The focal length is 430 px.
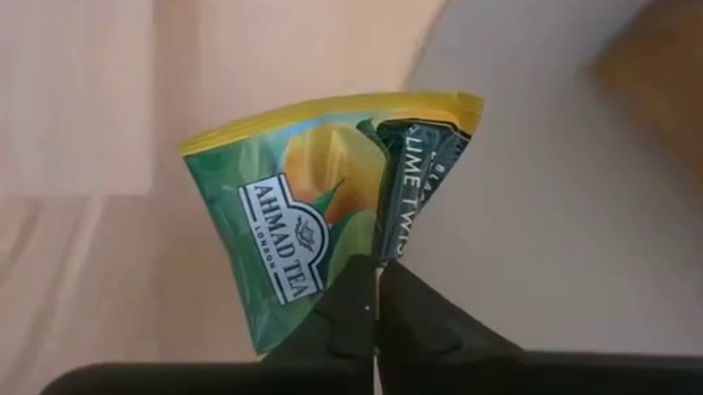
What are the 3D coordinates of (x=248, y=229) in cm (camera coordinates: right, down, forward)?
(-2.7, 0.8, 10.8)

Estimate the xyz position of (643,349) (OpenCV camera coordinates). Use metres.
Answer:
(0.099, 0.052, 0.148)

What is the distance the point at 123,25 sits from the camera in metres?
0.124

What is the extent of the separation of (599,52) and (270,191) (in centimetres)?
12.4

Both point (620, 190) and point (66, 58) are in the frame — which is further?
point (620, 190)

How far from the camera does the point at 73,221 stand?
0.117m

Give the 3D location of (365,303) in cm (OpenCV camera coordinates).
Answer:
(0.2, 1.9, 7.7)

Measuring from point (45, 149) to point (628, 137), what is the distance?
18.7 centimetres

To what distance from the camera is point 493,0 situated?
147 mm

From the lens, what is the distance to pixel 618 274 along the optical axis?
0.485ft

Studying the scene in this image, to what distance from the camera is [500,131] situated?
5.65 inches

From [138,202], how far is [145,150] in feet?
0.050

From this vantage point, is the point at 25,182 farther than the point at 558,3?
No

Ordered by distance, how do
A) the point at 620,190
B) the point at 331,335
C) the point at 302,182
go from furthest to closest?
the point at 620,190
the point at 302,182
the point at 331,335

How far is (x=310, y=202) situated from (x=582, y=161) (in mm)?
99

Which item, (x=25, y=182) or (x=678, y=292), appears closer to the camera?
(x=25, y=182)

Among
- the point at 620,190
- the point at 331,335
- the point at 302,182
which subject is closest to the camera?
the point at 331,335

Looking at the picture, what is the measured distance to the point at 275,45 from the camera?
0.132 meters

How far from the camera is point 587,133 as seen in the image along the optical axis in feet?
0.491

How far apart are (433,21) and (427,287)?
0.096 meters

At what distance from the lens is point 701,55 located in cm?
12.5

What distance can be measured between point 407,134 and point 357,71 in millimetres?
38

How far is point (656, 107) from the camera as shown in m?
0.147
